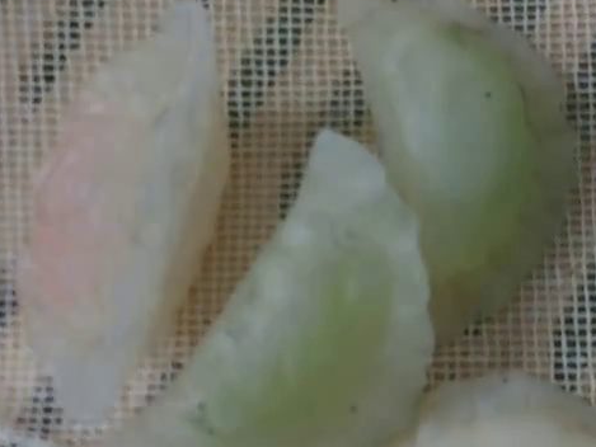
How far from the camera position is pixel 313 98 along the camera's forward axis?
0.474 ft

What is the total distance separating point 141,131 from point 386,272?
3.4 cm

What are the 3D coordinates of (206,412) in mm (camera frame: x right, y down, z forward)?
(-10, 21, 127)

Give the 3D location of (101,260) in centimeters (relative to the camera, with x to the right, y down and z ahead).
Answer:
(-2.3, 0.4, 13.7)

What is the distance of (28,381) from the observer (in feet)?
0.467

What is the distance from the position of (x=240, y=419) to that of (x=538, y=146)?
0.046 metres

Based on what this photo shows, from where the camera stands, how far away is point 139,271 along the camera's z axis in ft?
0.444

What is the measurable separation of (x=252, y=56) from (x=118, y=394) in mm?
45

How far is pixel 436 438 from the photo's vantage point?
0.123 meters

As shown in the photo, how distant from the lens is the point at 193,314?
14.0cm

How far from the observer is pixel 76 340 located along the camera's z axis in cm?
13.8

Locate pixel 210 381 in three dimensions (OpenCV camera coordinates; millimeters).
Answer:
(-10, 17, 127)

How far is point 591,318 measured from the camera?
0.132 m

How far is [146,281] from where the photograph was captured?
0.135m

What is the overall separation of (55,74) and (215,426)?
0.053 m

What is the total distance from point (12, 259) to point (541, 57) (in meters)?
0.070

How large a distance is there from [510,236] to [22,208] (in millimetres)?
61

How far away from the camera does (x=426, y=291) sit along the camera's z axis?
12.5cm
